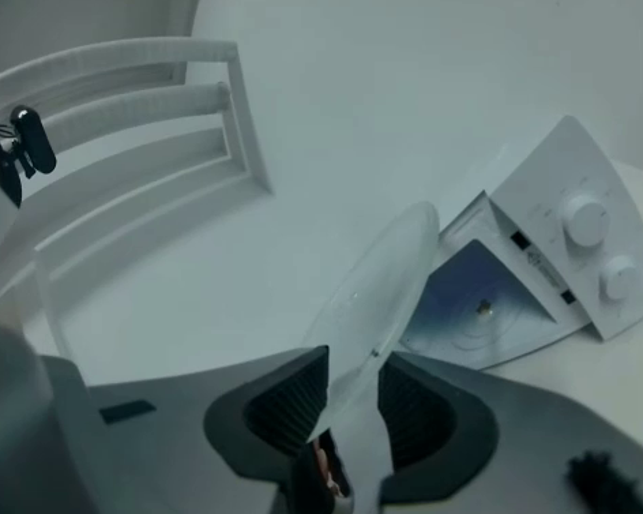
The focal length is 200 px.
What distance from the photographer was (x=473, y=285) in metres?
0.41

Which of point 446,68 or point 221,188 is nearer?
point 446,68

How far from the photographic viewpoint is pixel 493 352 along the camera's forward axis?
23.3cm

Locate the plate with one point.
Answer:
[387, 273]

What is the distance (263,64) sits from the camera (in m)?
0.58

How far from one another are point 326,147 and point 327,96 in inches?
6.32

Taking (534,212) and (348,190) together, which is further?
(348,190)

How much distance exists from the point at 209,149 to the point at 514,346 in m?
1.33

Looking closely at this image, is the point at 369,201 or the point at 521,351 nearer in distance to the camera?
the point at 521,351

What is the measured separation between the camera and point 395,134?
0.46 metres

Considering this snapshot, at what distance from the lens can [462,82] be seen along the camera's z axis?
295mm

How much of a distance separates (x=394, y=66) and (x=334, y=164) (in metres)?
0.34

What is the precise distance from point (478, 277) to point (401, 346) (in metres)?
0.26

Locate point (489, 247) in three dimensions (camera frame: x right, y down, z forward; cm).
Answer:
(17.5, -0.9, 17.2)

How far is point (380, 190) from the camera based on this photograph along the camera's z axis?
578mm

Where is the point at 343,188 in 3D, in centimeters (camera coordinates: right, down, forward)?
(7.1, -22.7, 66.0)

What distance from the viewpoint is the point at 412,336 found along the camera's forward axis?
43.2 centimetres

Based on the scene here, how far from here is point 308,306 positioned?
65.8 centimetres

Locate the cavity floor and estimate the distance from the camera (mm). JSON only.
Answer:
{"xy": [478, 307], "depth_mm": 347}
